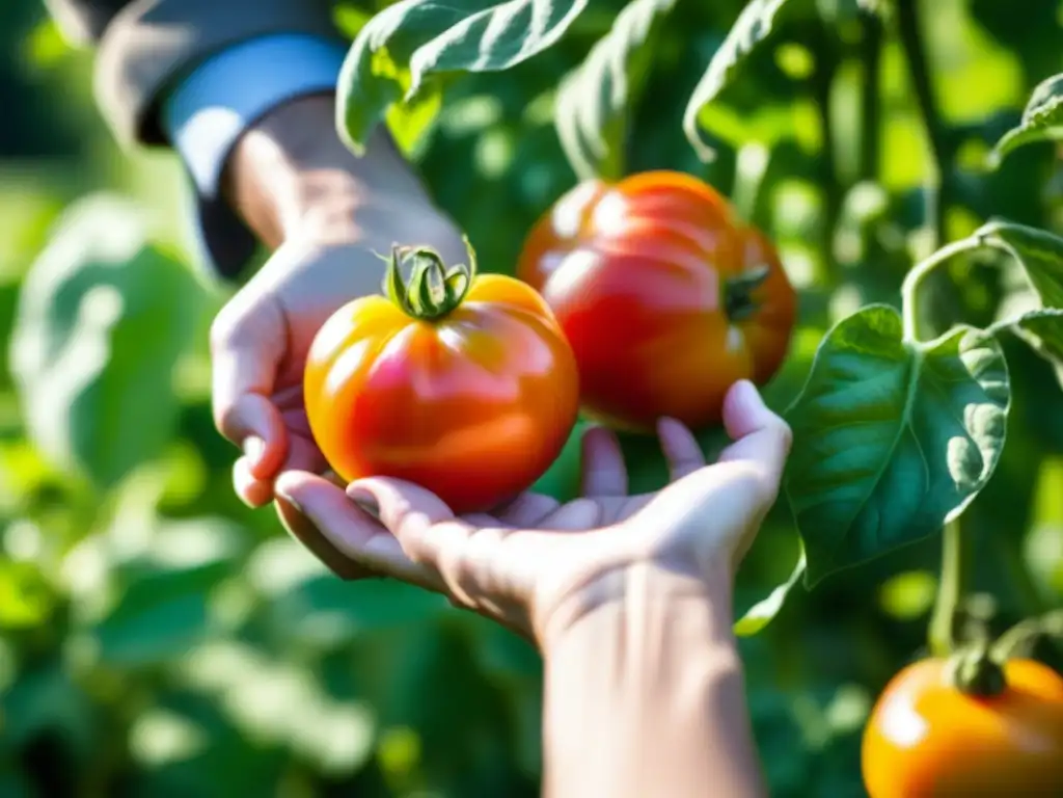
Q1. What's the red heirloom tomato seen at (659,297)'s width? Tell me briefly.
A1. About 9.4 cm, judging by the image.

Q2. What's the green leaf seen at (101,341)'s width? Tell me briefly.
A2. About 8.3 cm, judging by the image.

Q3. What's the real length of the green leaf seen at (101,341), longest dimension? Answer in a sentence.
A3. It measures roughly 13.4 cm.

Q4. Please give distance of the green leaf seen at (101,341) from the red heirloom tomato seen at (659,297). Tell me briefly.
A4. Approximately 39.8 cm.

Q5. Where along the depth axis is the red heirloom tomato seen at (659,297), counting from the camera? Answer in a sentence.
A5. The camera is 80.8 cm from the red heirloom tomato seen at (659,297).

